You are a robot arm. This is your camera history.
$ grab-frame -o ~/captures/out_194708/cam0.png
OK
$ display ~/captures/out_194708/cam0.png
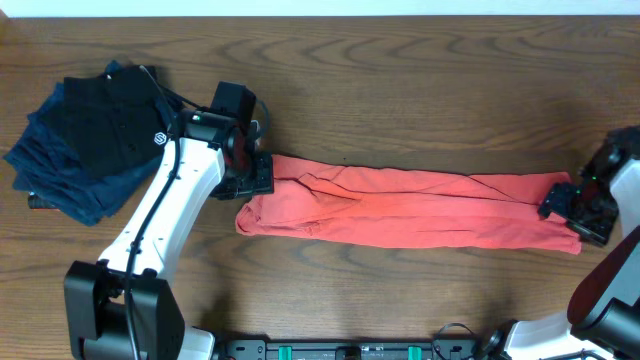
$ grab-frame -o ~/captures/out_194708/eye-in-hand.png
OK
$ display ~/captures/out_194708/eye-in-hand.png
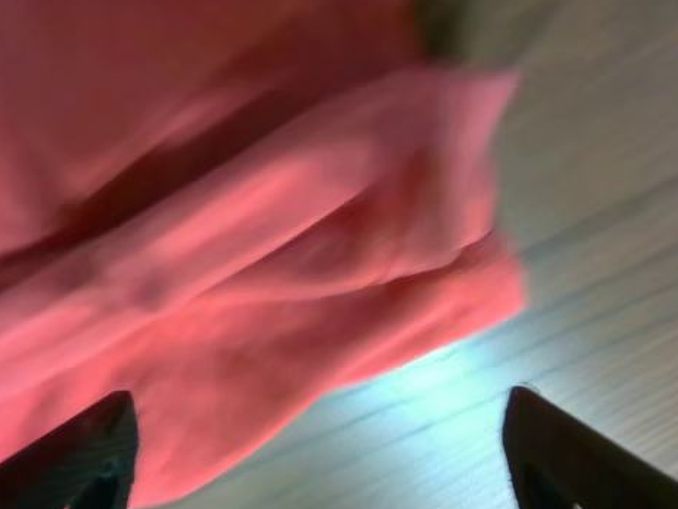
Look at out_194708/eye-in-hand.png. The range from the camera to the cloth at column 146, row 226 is 11.3 cm.
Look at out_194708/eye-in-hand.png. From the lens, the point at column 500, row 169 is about 13.0 cm away.
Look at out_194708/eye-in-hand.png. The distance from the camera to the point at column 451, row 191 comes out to 11.4 cm.
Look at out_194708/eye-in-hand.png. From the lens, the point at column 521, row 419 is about 8.9 cm away.
